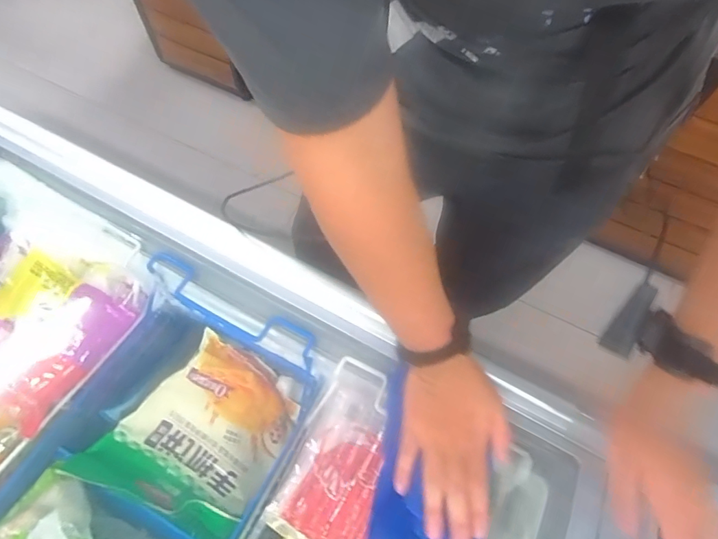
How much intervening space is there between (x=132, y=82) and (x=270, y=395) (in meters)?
1.875

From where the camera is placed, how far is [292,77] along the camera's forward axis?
243mm

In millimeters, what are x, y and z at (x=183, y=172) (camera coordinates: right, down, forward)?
(-837, -467, 2110)

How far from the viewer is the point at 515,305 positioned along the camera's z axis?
816 millimetres

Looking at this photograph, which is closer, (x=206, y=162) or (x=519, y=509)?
(x=519, y=509)

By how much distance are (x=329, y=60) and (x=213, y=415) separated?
54.6 cm

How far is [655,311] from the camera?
1.243 feet

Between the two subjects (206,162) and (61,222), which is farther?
(206,162)

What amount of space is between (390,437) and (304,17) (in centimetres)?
37.8

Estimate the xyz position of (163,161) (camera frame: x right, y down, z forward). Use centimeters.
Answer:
(-92.0, -51.6, 208.3)

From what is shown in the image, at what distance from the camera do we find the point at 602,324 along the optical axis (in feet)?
2.226

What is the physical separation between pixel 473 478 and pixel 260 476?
34.8 centimetres

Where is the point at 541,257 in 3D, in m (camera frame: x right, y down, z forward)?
(0.295, -0.020, 0.695)

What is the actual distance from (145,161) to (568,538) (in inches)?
84.13

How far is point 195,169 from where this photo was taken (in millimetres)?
2134

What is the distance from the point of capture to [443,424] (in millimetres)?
433

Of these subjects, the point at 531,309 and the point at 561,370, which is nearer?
the point at 561,370

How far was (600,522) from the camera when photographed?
415 millimetres

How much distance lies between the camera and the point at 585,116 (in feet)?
1.113

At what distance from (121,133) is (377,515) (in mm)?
2072

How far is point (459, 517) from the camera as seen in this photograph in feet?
1.308

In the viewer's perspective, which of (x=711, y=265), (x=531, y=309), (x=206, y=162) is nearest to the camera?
(x=711, y=265)

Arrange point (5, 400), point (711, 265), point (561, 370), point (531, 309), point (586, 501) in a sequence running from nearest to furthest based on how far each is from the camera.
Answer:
point (711, 265) → point (586, 501) → point (5, 400) → point (561, 370) → point (531, 309)
